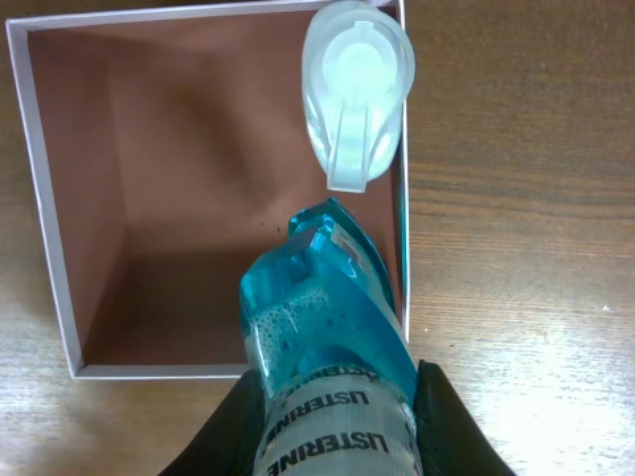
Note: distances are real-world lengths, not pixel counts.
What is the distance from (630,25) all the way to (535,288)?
0.187 metres

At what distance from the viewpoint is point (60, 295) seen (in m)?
0.236

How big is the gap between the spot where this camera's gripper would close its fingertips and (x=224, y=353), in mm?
190

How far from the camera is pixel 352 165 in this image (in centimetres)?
20.2

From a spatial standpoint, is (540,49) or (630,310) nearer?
(540,49)

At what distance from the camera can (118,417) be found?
13.84 inches

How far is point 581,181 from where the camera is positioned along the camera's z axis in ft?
0.982

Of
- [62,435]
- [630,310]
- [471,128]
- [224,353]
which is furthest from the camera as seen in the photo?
[62,435]

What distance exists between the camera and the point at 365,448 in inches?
2.65

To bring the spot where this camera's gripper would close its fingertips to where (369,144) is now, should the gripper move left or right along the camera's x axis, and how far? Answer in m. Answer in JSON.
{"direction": "right", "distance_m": 0.023}

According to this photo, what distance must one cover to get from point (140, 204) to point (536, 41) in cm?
29.6

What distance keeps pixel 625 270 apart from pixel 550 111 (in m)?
0.130

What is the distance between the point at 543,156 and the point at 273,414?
0.286 m

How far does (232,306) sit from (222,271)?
0.090 feet

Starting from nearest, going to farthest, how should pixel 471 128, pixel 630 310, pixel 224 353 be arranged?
pixel 224 353 → pixel 471 128 → pixel 630 310

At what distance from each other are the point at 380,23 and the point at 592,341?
0.285m

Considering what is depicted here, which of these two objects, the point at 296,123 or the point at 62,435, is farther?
the point at 62,435

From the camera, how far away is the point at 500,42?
11.15 inches

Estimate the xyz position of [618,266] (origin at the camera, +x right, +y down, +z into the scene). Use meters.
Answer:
(0.220, 0.021, 0.311)

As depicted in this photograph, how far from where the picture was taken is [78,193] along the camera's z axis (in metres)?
0.254

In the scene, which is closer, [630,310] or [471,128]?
[471,128]

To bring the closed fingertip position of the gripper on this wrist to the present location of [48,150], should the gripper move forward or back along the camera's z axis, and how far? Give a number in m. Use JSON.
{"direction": "forward", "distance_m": 0.131}

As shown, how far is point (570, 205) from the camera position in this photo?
303 mm

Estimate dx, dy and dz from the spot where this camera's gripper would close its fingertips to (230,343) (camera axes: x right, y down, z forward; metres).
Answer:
(-0.058, 0.037, 0.195)

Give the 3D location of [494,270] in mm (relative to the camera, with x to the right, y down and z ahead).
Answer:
(130, 24, 315)

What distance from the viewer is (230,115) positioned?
29.9 cm

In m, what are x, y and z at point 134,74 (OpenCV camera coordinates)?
(-0.127, -0.113, 0.295)
